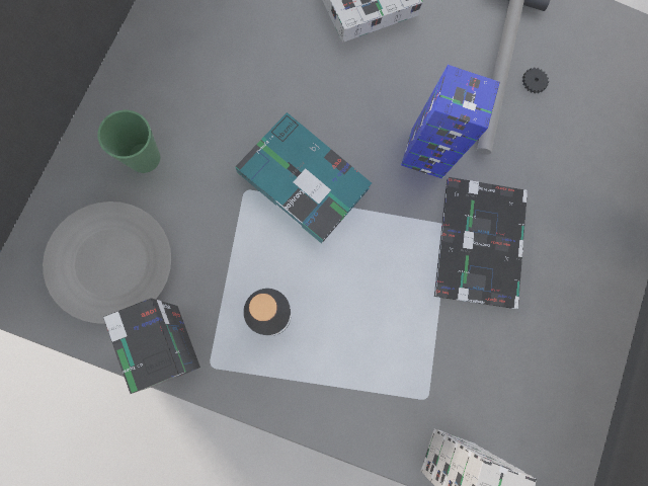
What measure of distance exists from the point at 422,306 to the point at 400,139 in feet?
0.923

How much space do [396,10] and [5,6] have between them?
1.852 feet

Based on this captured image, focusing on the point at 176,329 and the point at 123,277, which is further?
the point at 123,277

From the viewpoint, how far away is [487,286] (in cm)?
83.7

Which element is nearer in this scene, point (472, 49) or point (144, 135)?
point (144, 135)

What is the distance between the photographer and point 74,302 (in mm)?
797

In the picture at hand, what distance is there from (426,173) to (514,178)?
15.3cm

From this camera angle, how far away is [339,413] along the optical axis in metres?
0.801

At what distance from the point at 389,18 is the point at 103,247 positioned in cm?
59.7

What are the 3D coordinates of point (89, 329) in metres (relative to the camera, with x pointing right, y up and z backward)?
(-0.347, -0.129, -0.804)

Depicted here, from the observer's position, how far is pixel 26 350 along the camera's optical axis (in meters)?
1.487

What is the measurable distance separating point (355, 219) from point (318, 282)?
12.0 cm

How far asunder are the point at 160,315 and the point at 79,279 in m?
0.212

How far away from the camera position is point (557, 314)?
84.7 centimetres

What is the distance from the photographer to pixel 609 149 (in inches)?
35.62

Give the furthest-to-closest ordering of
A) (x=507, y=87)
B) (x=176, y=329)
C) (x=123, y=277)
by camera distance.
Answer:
(x=507, y=87)
(x=123, y=277)
(x=176, y=329)

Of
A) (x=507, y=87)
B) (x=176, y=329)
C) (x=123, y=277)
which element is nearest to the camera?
(x=176, y=329)

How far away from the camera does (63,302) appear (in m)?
0.793

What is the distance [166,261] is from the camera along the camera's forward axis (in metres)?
0.812

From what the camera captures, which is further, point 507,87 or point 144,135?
point 507,87

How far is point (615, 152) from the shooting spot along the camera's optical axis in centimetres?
90.4

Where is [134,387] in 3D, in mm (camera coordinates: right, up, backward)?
(-226, -173, -645)

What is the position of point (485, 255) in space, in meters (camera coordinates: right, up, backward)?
(0.262, -0.020, -0.845)
